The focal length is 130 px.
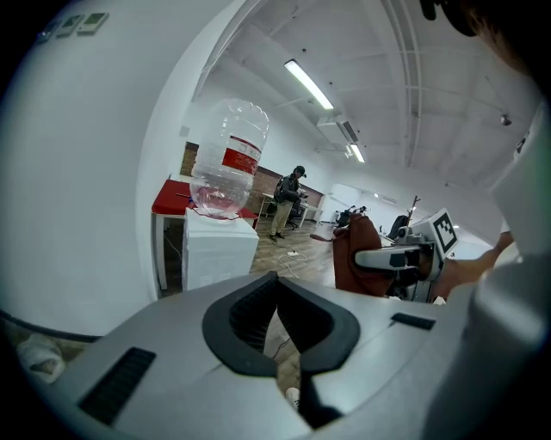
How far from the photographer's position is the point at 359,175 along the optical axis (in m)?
4.31

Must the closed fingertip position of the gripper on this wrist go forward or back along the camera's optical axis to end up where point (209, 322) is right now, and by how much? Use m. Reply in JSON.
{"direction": "back", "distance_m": 0.065}

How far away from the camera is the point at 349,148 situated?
3.22 meters

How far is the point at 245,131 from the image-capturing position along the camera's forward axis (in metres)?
0.38

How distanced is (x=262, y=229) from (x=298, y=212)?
1392 mm

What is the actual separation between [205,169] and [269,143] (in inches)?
127.04

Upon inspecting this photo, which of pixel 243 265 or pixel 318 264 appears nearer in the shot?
pixel 243 265

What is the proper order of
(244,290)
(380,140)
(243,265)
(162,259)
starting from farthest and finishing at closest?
(380,140) → (162,259) → (243,265) → (244,290)

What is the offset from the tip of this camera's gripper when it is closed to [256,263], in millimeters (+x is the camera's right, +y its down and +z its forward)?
(-278, 605, 1618)

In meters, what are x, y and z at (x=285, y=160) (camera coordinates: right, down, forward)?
(0.284, -1.627, 3.597)

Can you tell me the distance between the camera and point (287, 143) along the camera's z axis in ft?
11.23

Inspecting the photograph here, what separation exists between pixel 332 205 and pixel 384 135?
330.8 cm

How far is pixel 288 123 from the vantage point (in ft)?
10.40

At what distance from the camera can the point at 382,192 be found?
3.79m

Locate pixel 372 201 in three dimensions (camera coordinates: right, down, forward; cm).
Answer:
(377.9, -57.0, 438.6)

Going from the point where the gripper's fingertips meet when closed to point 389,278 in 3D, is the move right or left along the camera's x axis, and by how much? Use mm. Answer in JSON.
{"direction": "right", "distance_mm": 170}

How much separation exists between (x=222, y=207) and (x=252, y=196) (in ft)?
10.13

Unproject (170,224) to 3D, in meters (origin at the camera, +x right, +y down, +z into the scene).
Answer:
(-1.669, 0.138, 1.725)

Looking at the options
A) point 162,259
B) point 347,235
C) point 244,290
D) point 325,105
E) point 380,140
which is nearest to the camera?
point 244,290

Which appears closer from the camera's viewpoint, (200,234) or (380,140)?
(200,234)

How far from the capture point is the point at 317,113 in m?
2.68

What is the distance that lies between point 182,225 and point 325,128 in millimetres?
3703

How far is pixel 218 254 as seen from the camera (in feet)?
1.44

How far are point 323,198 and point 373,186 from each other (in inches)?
80.47

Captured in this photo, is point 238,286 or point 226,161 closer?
point 238,286

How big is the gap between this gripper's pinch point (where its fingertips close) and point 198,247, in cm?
38.0

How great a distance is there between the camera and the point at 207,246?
403mm
